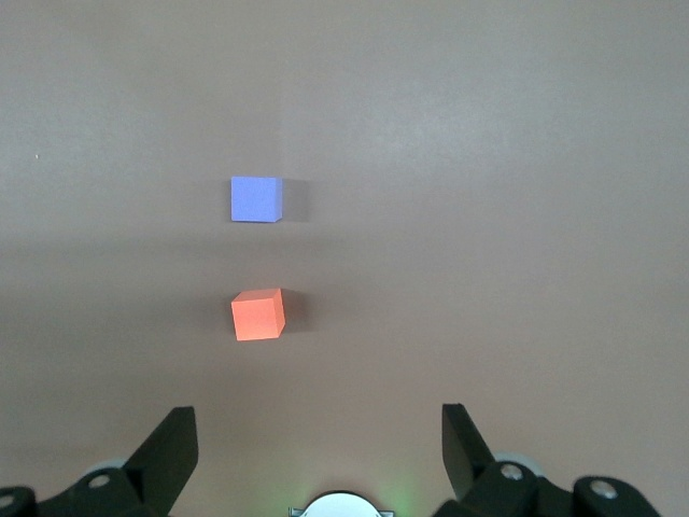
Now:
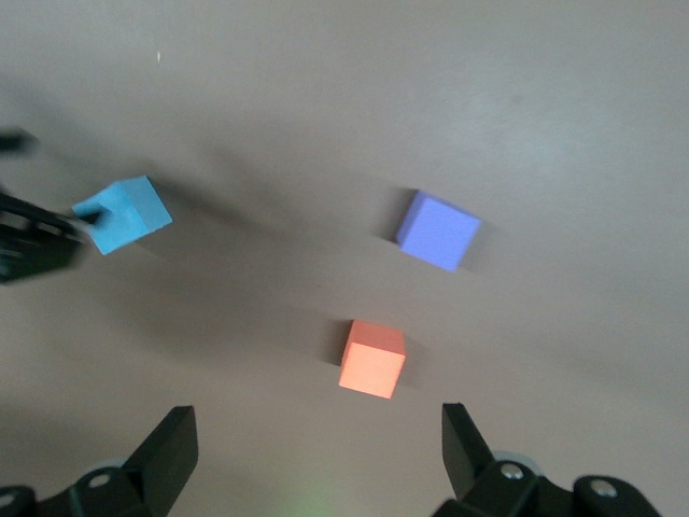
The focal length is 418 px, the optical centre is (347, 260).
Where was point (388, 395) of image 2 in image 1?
[277, 335]
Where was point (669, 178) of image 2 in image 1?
[410, 98]
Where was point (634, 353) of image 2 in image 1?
[463, 236]
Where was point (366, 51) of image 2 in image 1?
[166, 100]
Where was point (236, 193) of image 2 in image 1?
[123, 230]
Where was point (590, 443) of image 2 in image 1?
[473, 323]
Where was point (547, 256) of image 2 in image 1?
[357, 188]
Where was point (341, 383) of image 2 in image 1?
[239, 338]
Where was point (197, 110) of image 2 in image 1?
[76, 184]
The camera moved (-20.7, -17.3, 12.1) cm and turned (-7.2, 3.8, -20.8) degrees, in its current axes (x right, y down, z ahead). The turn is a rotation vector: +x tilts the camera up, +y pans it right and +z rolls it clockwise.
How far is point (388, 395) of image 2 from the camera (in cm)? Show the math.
In image 1: (277, 335)
Lens distortion: small
Corrected for the turn = (277, 335) rotated by (7.2, -3.8, 20.8) degrees = (237, 249)
Shift in x = 237 − 388 = -151 px
Pixels from centre = 237 − 347 = -110 px
Depth = (focal length × move right − pixels from centre × move ahead) ÷ shift = (418 × (-20.7) − (-110) × 12.1) ÷ (-151) = (-8652.6 − (-1331)) ÷ (-151) = -7321.6 ÷ (-151) = 48.5 cm
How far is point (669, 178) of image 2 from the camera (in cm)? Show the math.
In image 1: (410, 98)
Lens distortion: small
Corrected for the turn = (410, 98) rotated by (7.2, -3.8, 20.8) degrees = (450, 68)
Shift in x = 450 − 669 = -219 px
Pixels from centre = 450 − 347 = 103 px
Depth = (focal length × move right − pixels from centre × move ahead) ÷ shift = (418 × (-20.7) − 103 × 12.1) ÷ (-219) = (-8652.6 − 1246.3) ÷ (-219) = -9898.9 ÷ (-219) = 45.2 cm
